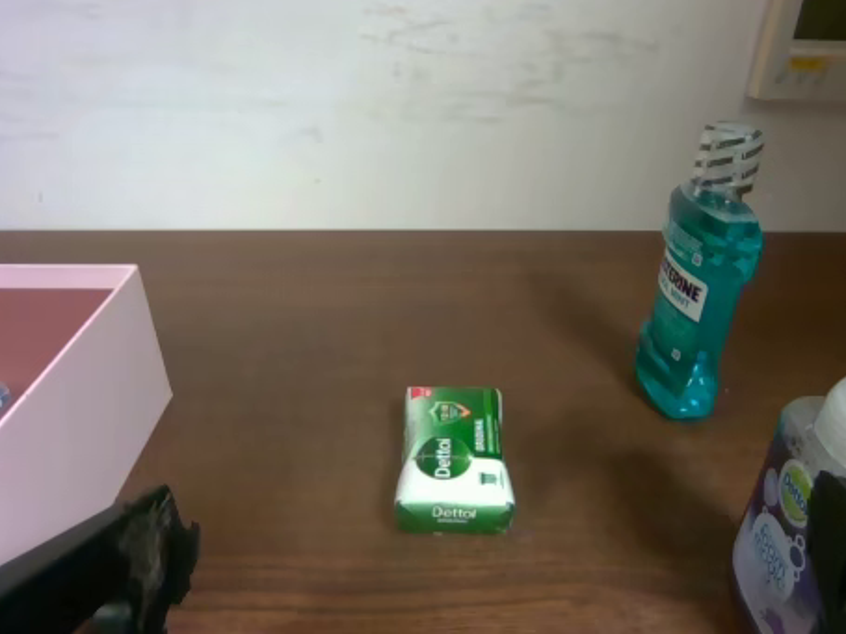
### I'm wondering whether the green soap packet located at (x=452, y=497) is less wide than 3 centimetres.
No

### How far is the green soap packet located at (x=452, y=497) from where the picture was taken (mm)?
285 millimetres

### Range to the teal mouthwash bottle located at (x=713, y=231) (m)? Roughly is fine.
0.33 metres

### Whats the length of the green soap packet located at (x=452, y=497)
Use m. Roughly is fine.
0.08 metres

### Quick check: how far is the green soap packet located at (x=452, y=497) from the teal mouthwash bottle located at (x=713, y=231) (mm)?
197 millimetres

